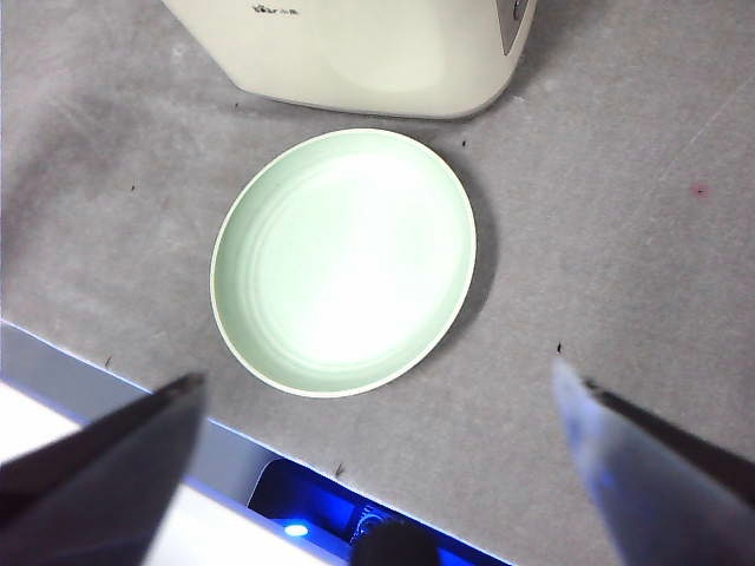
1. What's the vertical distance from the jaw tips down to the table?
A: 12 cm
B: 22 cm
B
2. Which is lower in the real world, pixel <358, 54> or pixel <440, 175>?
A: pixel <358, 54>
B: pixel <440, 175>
B
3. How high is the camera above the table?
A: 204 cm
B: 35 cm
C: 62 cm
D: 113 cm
B
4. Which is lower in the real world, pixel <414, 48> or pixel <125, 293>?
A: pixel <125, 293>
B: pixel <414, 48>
A
